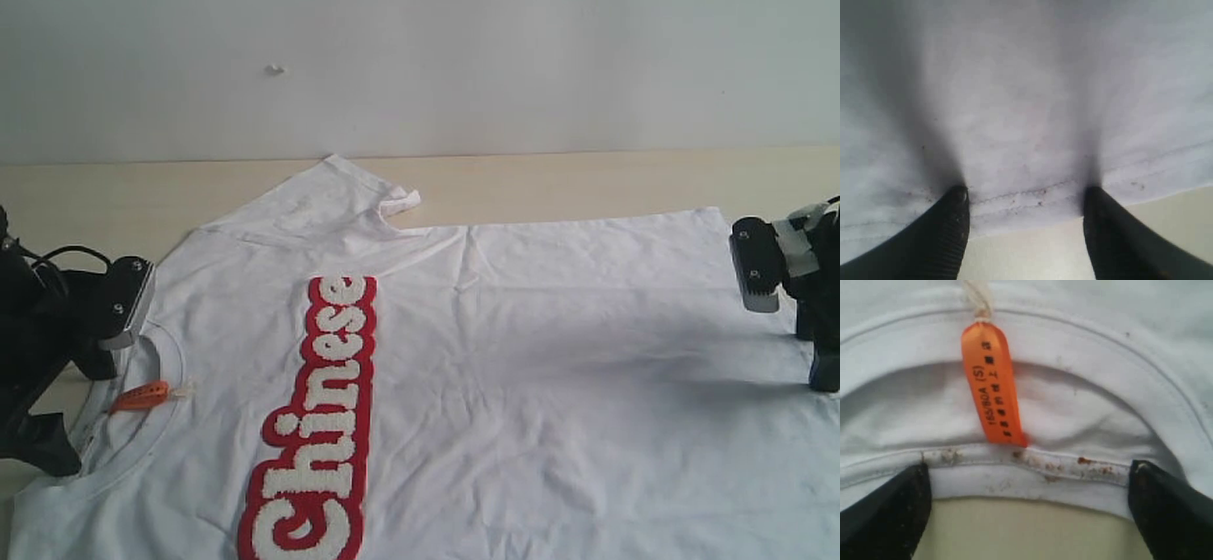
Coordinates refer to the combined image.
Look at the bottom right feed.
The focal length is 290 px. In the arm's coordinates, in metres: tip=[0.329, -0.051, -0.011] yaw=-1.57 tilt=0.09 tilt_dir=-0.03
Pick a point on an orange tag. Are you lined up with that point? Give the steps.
Orange tag: pixel (992, 384)
Where the gripper would land: (1029, 480)
Offset right in the picture ≈ -0.013 m
Offset up in the picture ≈ 0.044 m
Picture right, in the arm's axes = (cos(yaw), sin(yaw)) = (cos(-1.57), sin(-1.57)) = (0.001, -1.000)
Picture up, in the arm's axes = (-sin(yaw), cos(yaw)) = (1.000, 0.001)
Move = offset right × picture right + offset up × picture up = -0.013 × (0.001, -1.000) + 0.044 × (1.000, 0.001) = (0.044, 0.013) m
Goal = tip + move = (0.329, -0.051) + (0.044, 0.013) = (0.373, -0.038) m
Distance to move = √(0.044² + 0.013²) = 0.046 m
Lined up (within 0.02 m)? 0.046 ≥ 0.02, so no
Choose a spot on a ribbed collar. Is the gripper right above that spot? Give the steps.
Ribbed collar: pixel (1033, 481)
Where the gripper would land: (1029, 480)
Offset right in the picture ≈ 0.001 m
Offset up in the picture ≈ 0.000 m
Picture right, in the arm's axes = (cos(yaw), sin(yaw)) = (cos(-1.57), sin(-1.57)) = (0.001, -1.000)
Picture up, in the arm's axes = (-sin(yaw), cos(yaw)) = (1.000, 0.001)
Move = offset right × picture right + offset up × picture up = 0.001 × (0.001, -1.000) + 0.000 × (1.000, 0.001) = (0.000, -0.001) m
Goal = tip + move = (0.329, -0.051) + (0.000, -0.001) = (0.329, -0.052) m
Distance to move = √(0.000² + (-0.001)²) = 0.001 m
Lined up (within 0.02 m)? 0.001 < 0.02, so yes
